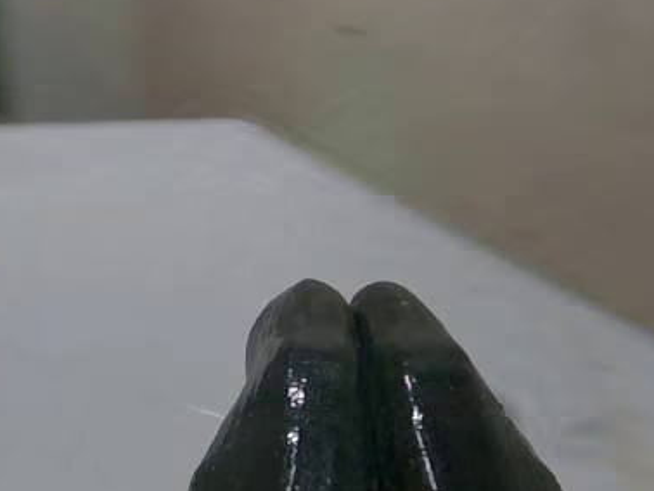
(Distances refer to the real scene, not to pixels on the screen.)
As the crow flies, the point at x=502, y=318 to the point at x=495, y=76 is 496 mm.
A straight line from the point at x=549, y=116 to the point at x=497, y=216 would be 129 mm long.
From the viewpoint of this photo, the point at x=549, y=116 is 807 mm away.
The point at x=341, y=415 sits 67 mm from the camera.
Looking through the camera, the point at x=651, y=25 is about 780 mm away.
The straight-line distance between the point at x=341, y=415 and the point at x=651, y=25 is 832 mm.
